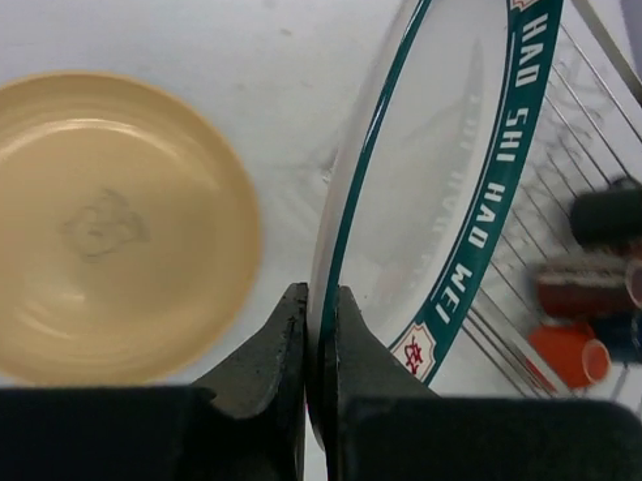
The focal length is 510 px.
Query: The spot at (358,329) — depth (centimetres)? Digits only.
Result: 10.6
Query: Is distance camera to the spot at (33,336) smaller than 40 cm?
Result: Yes
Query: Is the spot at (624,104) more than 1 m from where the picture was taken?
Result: No
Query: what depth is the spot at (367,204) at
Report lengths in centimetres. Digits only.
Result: 18.3
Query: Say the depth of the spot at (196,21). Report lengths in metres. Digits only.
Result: 0.402
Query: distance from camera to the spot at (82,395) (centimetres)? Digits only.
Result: 3.5
